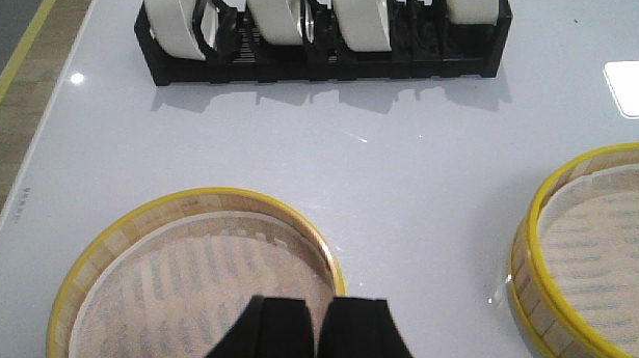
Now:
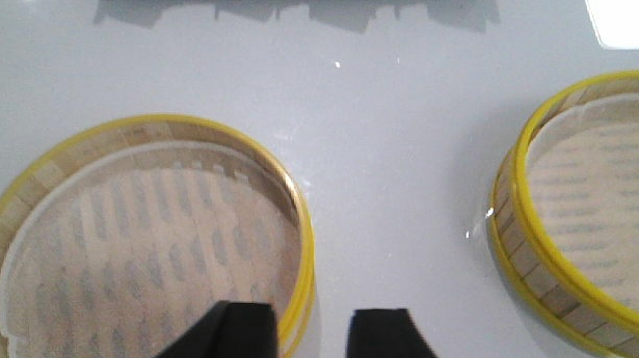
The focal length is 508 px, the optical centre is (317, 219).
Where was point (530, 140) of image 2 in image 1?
[541, 207]
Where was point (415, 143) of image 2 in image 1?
[437, 211]
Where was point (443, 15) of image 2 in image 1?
[459, 96]
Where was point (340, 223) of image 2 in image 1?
[370, 284]
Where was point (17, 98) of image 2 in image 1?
[86, 175]
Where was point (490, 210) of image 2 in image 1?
[510, 275]
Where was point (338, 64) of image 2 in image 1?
[365, 141]
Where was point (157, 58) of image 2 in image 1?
[207, 139]
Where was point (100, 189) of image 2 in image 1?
[157, 254]
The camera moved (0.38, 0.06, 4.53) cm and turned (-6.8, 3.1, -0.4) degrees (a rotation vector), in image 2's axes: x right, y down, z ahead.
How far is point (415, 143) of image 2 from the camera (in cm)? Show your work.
Same point in image 1: (437, 211)
Lens distortion: small
Corrected for the turn = (437, 211) rotated by (6.8, -3.1, 0.4) degrees = (409, 151)
Parallax in y = 151 - 143 = 8 px, too small to triangulate
Estimated depth: about 43.7 cm
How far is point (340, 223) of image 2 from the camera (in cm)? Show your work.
Same point in image 1: (370, 284)
Lens distortion: small
Corrected for the turn = (370, 284) rotated by (6.8, -3.1, 0.4) degrees = (342, 223)
Parallax in x = 342 - 340 = 2 px, too small to triangulate
Estimated depth: about 40.6 cm
